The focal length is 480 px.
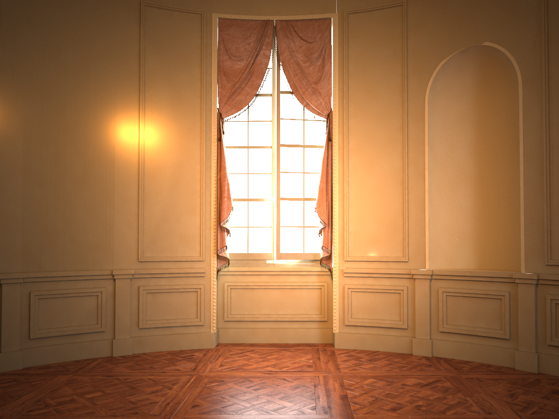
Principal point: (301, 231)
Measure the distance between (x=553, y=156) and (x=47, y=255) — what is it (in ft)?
15.8

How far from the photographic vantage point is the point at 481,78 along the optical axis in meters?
5.16

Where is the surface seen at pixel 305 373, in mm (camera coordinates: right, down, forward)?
(37, 1265, 4323)

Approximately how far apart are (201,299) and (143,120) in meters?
2.04

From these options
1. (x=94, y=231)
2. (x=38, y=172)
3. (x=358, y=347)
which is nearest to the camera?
(x=38, y=172)

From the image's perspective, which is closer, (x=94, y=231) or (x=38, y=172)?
(x=38, y=172)

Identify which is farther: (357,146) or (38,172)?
(357,146)

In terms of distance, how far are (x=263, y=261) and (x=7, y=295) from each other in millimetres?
2571

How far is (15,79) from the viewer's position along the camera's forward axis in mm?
4532

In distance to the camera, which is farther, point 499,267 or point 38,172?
point 499,267

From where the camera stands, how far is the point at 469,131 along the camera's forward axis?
527cm

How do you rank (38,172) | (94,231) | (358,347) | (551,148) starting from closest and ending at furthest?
(551,148) → (38,172) → (94,231) → (358,347)

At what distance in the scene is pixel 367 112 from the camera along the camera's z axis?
17.6 feet

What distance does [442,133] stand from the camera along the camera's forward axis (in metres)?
5.25

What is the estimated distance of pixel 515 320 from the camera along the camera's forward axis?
4.54 meters

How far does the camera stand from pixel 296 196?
563 centimetres

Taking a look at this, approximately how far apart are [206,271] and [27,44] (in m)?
2.83

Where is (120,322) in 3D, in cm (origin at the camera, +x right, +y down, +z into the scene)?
(-188, 94, 502)

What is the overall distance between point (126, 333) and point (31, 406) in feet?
5.31

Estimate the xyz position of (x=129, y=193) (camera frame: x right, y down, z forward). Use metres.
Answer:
(-1.83, -0.40, 5.13)

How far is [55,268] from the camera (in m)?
4.74

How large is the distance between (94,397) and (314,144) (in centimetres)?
350

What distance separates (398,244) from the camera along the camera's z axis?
5.20 m
